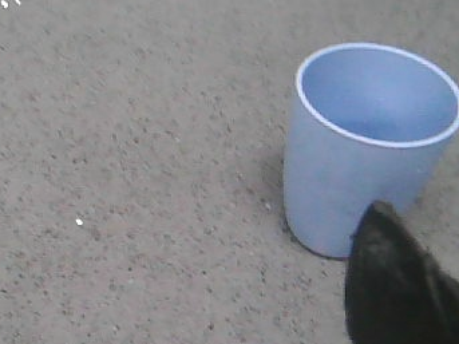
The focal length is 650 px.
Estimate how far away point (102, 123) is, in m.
0.452
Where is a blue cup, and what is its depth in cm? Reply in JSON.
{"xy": [378, 113], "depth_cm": 36.3}
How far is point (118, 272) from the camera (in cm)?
36.5
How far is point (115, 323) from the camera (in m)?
0.342
